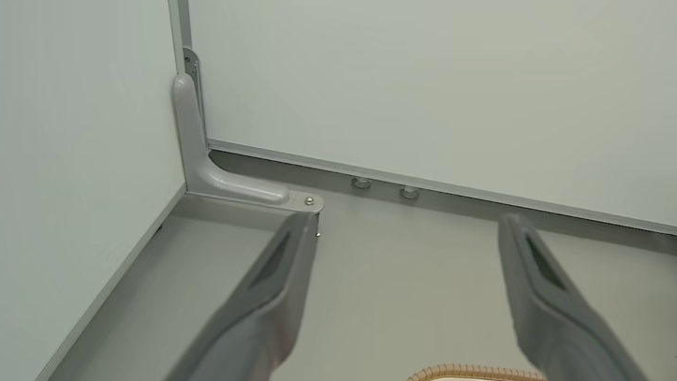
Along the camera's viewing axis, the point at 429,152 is 77 cm out.
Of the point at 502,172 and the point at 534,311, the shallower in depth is the point at 534,311.
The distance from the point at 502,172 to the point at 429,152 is 13 cm.
